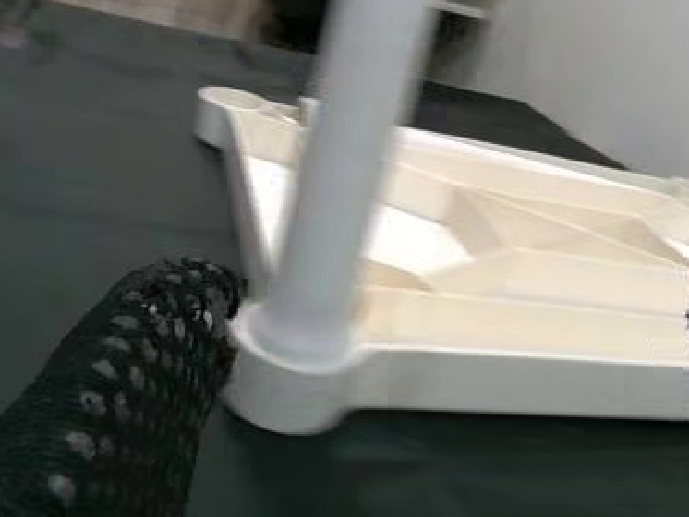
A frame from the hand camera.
Find the real distance, not the image one, between the point at (645, 211) and the point at (244, 130). I need it in inches. Round it.
Answer:
Roughly 14 inches.
The point at (244, 130) vs the point at (370, 377): is the first one farther from the camera?
Answer:
Yep.
Quick one: the point at (189, 150) nearer the lens than the point at (366, 122)?
Answer:
Nope.
Depth estimate for the point at (645, 211), please. I need it in inches. Round it.
Answer:
Roughly 25 inches.
The point at (374, 213) is how far from the camera, in inches? Round it.
Answer:
Roughly 11 inches.
What depth does the camera see the point at (407, 311) at, in inches? Round it.
Answer:
Roughly 14 inches.
